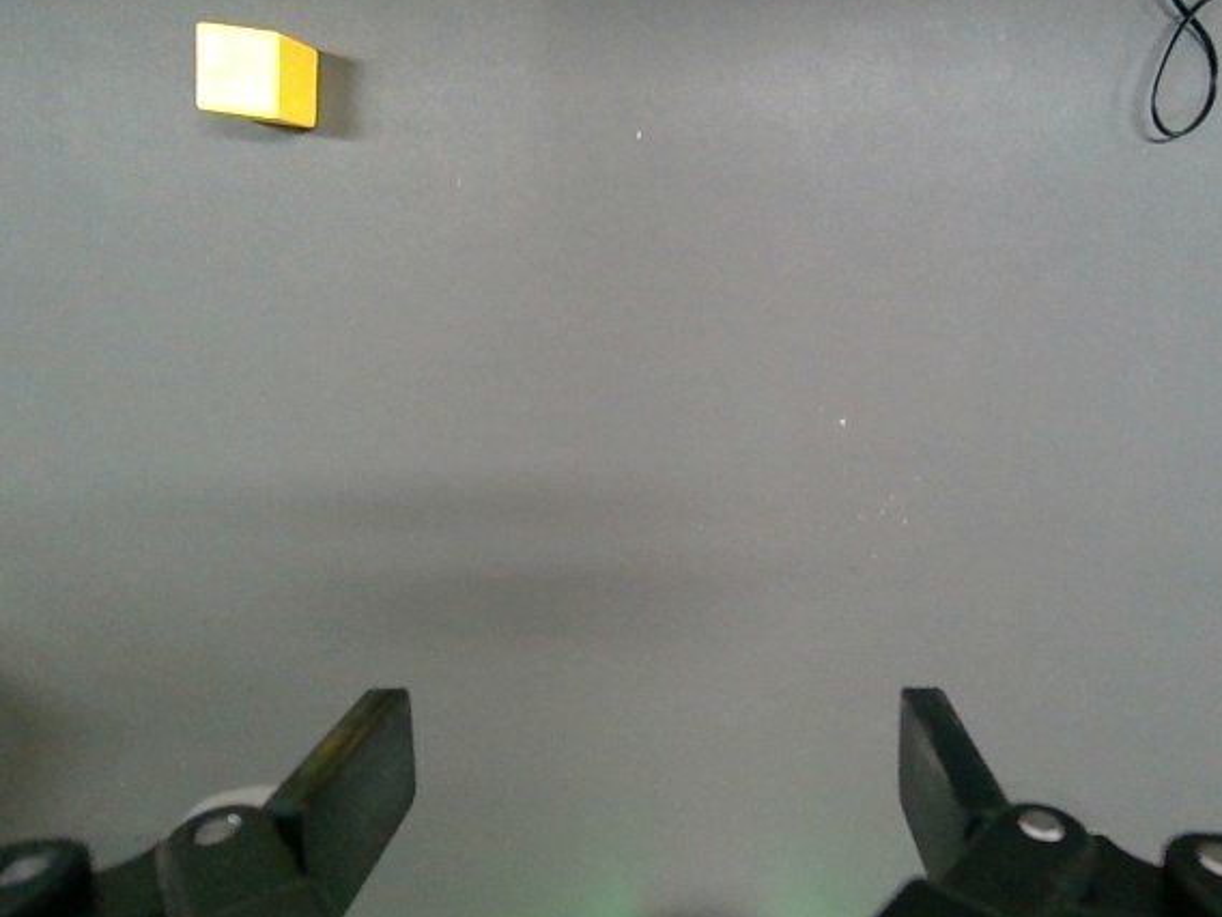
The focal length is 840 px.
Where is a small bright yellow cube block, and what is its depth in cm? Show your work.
Position in the image: (254, 74)
Opposite edges: (250, 117), (261, 32)
Apparent size = sqrt((261 - 250)^2 + (117 - 32)^2) = 86 px
Actual size: about 5.0 cm
Depth = focal length * actual size / apparent size = 840 * 5.0 / 86 = 48.8 cm
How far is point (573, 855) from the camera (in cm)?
66.6
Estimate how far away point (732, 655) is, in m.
0.62
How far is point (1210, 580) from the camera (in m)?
0.60
